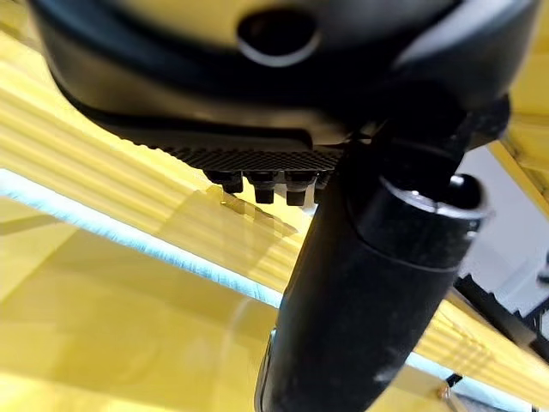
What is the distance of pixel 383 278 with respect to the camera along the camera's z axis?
2.38 inches

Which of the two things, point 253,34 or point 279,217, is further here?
point 279,217

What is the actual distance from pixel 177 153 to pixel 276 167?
0.031 m

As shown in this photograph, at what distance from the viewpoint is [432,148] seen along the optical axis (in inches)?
2.12

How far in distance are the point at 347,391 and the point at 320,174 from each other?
7.7cm

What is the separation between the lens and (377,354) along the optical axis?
2.74 inches

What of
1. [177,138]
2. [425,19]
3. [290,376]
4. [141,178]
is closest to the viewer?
[425,19]

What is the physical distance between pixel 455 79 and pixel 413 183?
20mm

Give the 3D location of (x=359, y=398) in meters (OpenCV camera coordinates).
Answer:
(0.022, 0.053, 0.076)

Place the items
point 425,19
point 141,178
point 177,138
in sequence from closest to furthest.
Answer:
point 425,19 → point 177,138 → point 141,178

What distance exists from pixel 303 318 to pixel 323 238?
0.082ft

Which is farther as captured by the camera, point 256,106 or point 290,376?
point 290,376

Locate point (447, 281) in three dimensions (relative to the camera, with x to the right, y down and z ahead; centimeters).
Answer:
(3.8, 1.5, 6.1)

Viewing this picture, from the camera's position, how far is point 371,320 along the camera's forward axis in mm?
66

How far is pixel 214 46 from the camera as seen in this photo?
4.3 centimetres

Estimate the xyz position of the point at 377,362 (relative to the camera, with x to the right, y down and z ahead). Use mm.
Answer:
(25, 39, 70)

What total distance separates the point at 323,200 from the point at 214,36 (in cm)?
4.5

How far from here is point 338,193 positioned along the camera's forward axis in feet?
0.216

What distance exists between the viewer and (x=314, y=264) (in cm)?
7.2

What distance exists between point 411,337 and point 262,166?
66 mm

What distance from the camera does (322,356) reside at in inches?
2.90

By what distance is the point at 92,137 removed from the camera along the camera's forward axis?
115 mm

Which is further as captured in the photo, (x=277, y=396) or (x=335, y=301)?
(x=277, y=396)
